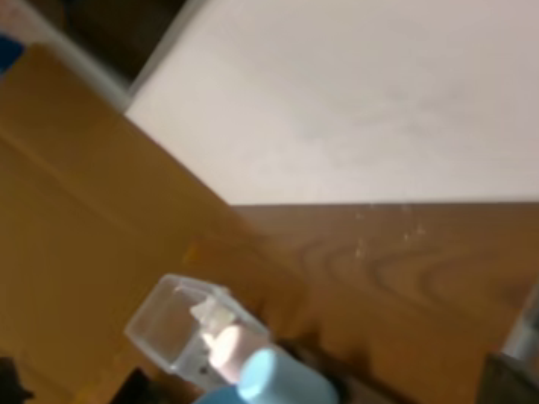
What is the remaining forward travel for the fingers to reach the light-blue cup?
roughly 28.9 cm
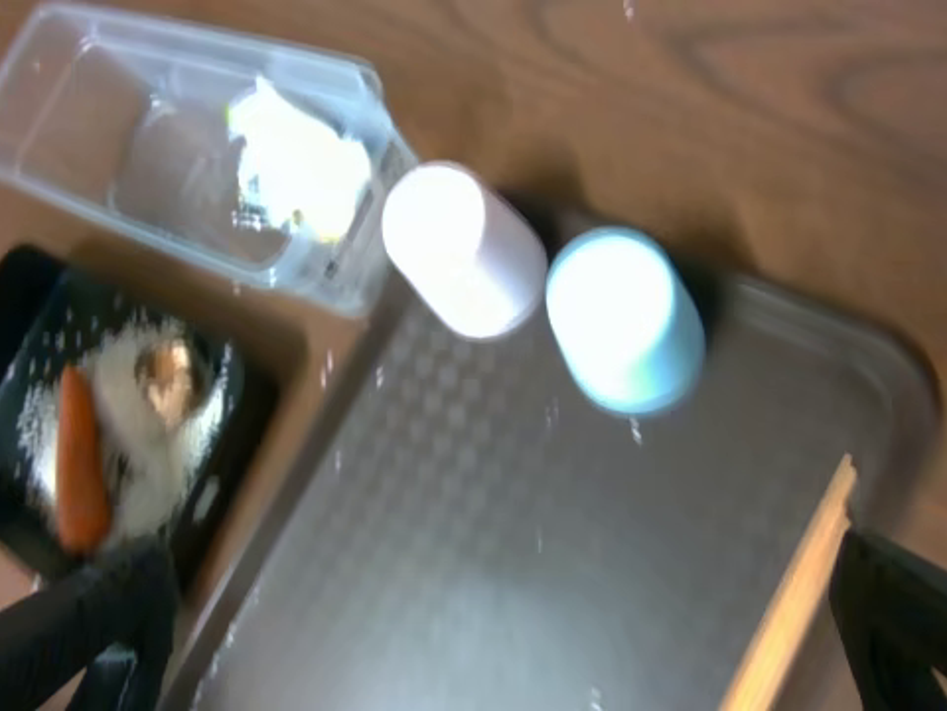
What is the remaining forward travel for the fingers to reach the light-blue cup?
roughly 18.5 cm
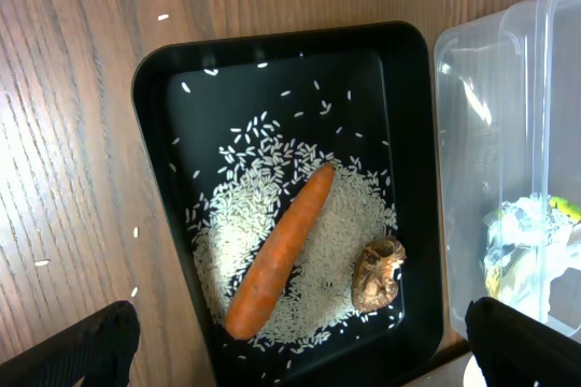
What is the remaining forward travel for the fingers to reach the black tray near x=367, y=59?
roughly 20.5 cm
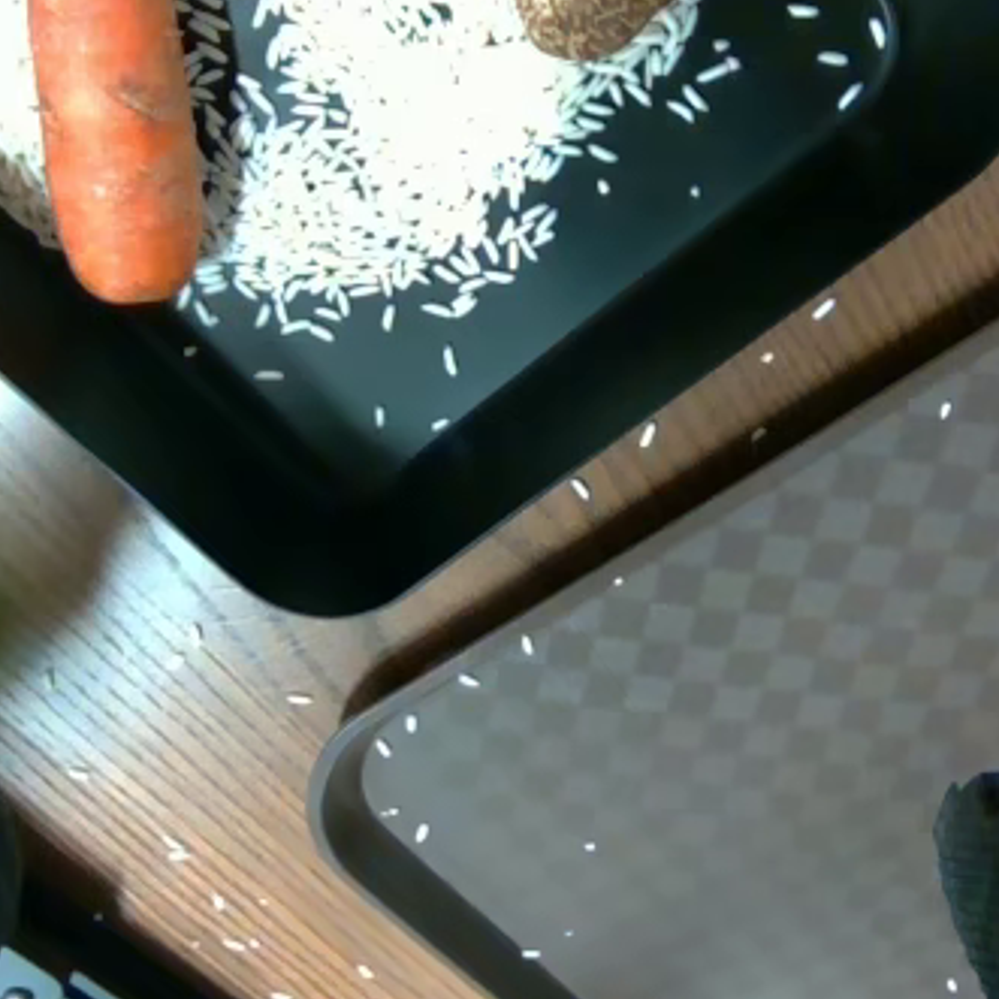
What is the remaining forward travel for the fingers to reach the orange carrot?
roughly 11.7 cm
